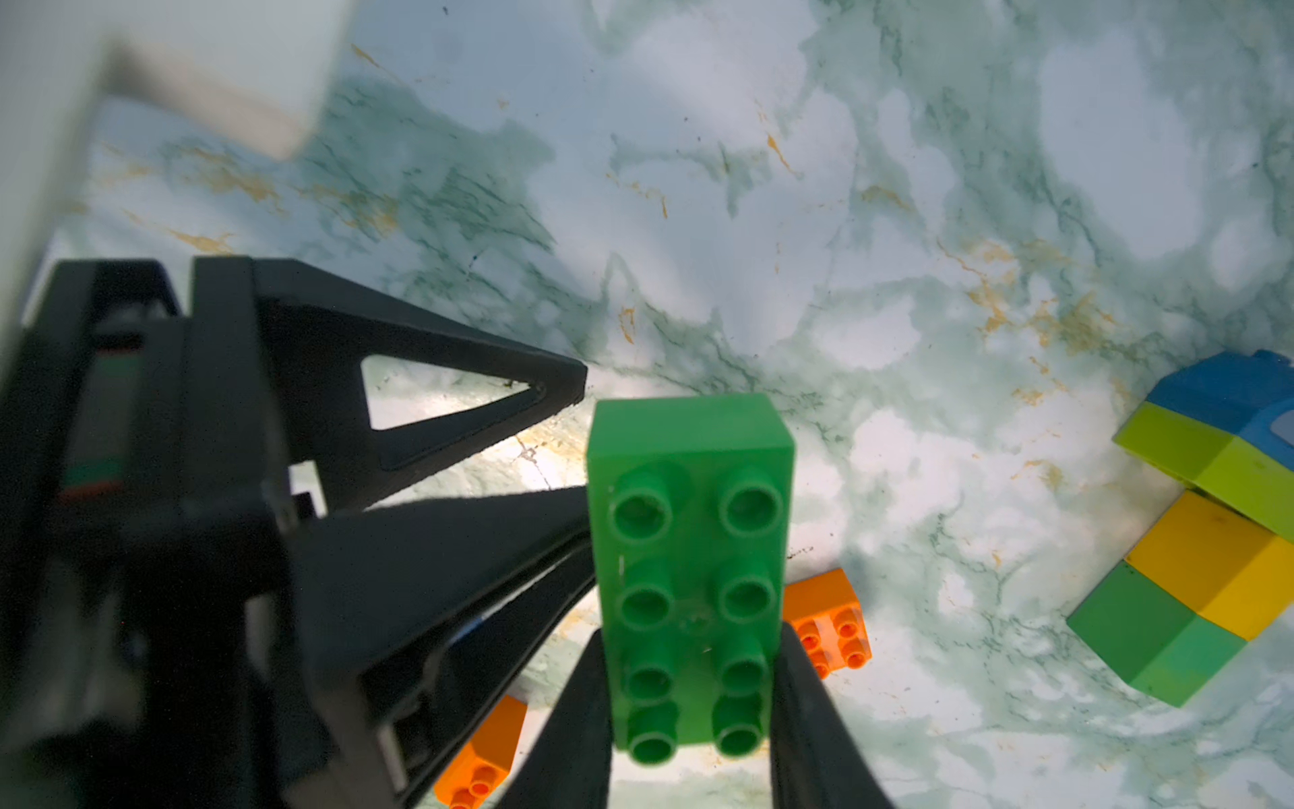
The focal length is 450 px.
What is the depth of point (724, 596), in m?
0.07
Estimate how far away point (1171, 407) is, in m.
0.17
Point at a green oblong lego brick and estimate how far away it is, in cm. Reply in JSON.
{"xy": [689, 561], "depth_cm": 7.4}
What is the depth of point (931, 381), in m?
0.17
